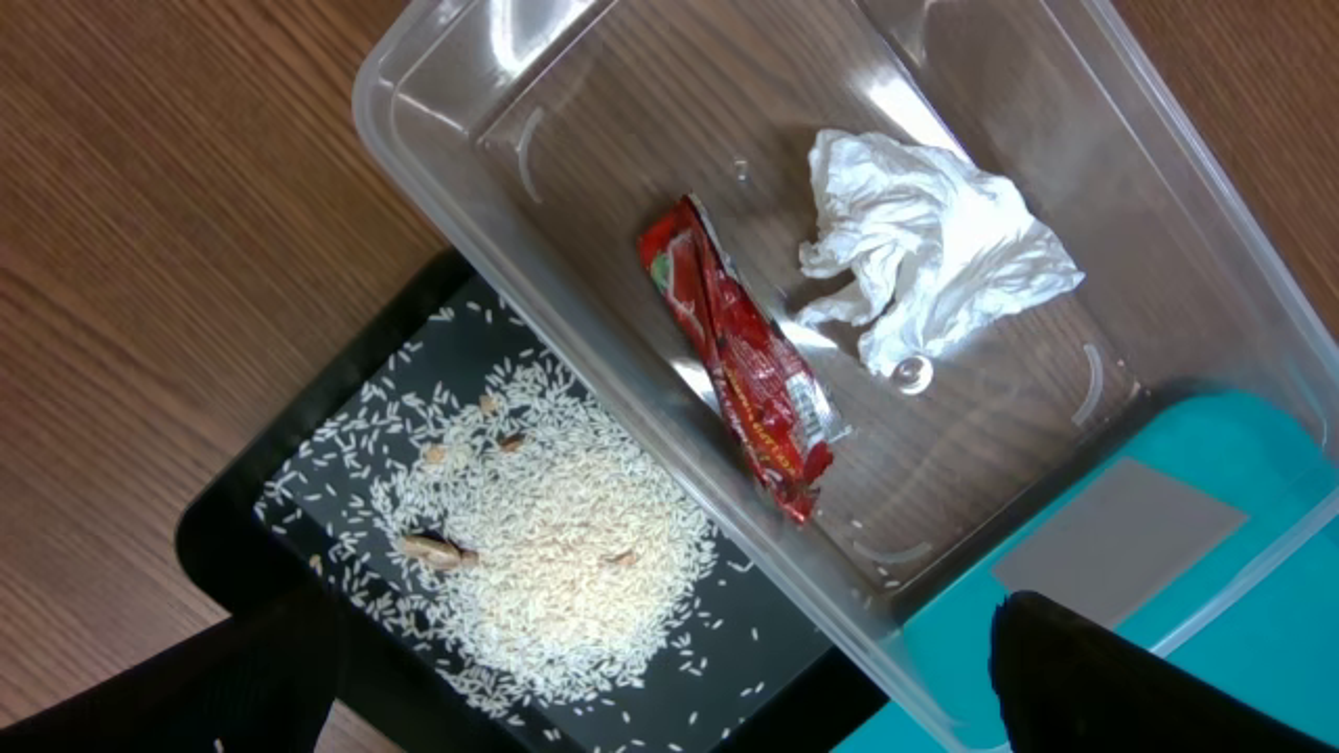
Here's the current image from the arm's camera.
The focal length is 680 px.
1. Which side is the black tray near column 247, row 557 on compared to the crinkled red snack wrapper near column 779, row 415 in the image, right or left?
Left
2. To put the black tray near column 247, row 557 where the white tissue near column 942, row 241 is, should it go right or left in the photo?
Right
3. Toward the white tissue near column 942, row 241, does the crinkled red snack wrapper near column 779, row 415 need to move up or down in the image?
Up
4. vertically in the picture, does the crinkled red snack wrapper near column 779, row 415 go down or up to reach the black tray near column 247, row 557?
Down
